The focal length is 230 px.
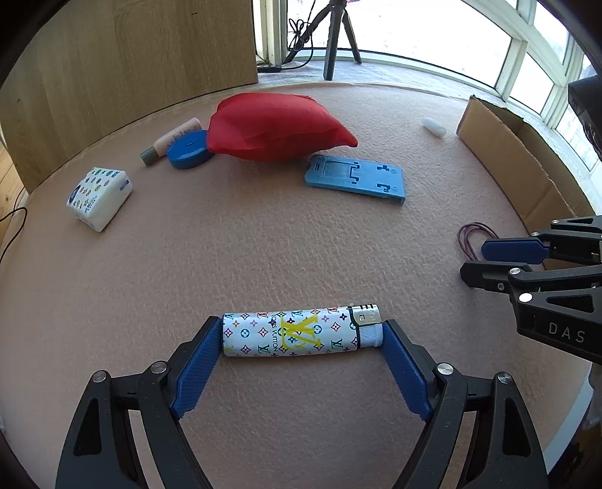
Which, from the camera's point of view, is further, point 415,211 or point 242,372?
point 415,211

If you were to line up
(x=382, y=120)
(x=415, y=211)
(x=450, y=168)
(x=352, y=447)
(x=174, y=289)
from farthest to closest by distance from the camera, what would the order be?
1. (x=382, y=120)
2. (x=450, y=168)
3. (x=415, y=211)
4. (x=174, y=289)
5. (x=352, y=447)

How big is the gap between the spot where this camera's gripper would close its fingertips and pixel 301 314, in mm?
20

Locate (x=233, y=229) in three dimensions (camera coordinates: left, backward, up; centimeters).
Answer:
(4.5, -14.6, 1.7)

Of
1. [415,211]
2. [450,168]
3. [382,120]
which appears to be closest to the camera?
[415,211]

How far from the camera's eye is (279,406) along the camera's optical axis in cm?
9.7

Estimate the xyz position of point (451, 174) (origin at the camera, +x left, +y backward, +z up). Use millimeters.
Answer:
(-146, -181, 80)

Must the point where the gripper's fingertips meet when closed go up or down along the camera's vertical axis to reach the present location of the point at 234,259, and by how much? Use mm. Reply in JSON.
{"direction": "up", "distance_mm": 33}

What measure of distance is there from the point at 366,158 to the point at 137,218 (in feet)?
0.658

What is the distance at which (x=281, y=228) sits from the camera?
146mm

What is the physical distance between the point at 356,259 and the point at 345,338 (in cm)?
5.0

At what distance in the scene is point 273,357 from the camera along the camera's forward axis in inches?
4.28

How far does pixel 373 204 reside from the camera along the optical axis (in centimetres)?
15.7

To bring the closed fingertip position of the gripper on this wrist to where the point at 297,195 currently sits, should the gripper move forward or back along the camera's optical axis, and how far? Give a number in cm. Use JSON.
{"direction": "forward", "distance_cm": 2.9}

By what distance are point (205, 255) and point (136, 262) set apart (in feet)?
0.185

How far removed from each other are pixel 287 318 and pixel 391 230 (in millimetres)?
91

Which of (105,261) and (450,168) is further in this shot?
(450,168)

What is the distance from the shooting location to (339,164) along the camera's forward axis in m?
0.170

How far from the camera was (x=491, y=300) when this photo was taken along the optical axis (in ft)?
0.398

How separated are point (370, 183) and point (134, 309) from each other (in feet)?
0.605

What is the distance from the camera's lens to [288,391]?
100mm

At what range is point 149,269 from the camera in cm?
13.0

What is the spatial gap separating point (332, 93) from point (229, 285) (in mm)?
282

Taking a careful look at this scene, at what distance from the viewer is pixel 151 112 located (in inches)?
10.08

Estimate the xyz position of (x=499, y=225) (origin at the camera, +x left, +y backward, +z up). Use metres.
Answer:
(-0.182, -0.154, 0.028)

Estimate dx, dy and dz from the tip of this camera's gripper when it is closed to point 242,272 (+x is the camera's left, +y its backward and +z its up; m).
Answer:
(0.034, -0.001, 0.025)

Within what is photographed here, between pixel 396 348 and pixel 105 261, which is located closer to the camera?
pixel 396 348
